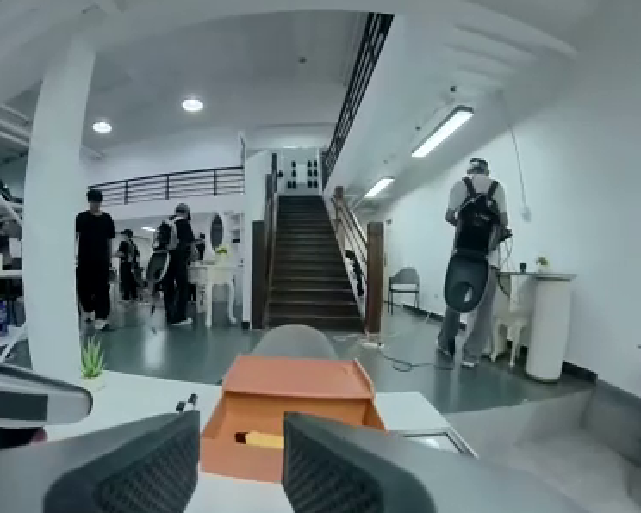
So how far away from us is the open orange box located at (x=298, y=391) in this picture? Use millimetres. Tell me briefly.
Approximately 376 millimeters.
What's the difference between how far point (x=66, y=162) is and how far point (x=367, y=453) is from the camera? Use millimetres. Answer in a sentence.
Point (x=66, y=162) sits 1012 millimeters further back.
How far away does point (x=54, y=228) sit from the point where this was shot? Use millimetres. Answer in a sentence.
The depth is 1014 millimeters.
